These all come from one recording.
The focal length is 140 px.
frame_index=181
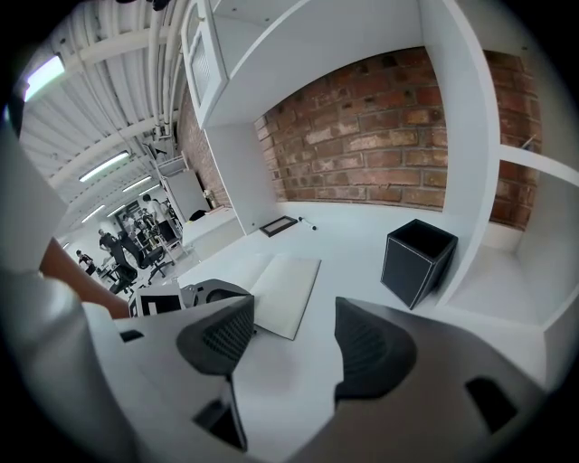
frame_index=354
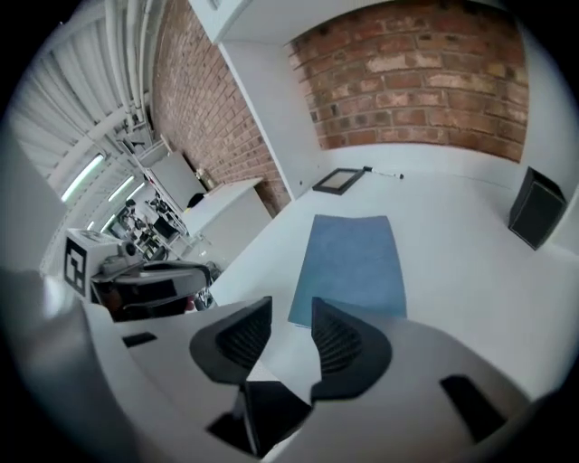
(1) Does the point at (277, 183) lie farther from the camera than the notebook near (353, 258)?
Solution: Yes
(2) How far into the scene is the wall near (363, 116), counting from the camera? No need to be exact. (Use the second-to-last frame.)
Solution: Roughly 326 millimetres
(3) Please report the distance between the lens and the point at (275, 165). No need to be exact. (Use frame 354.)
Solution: Roughly 826 millimetres
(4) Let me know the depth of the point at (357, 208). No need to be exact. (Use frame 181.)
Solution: Roughly 436 millimetres
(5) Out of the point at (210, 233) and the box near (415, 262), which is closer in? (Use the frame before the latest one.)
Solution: The box near (415, 262)
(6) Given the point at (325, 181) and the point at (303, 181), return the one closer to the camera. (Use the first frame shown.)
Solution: The point at (325, 181)
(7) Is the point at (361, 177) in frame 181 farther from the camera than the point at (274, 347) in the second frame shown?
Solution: Yes
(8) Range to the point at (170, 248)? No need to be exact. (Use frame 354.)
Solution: Roughly 2217 millimetres
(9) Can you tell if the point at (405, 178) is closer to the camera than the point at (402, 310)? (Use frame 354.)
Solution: No
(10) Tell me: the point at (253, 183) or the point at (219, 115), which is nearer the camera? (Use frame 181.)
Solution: The point at (219, 115)
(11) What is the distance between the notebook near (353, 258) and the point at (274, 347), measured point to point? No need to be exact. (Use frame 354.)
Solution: Roughly 192 millimetres
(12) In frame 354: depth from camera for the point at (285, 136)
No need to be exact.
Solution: Roughly 365 millimetres
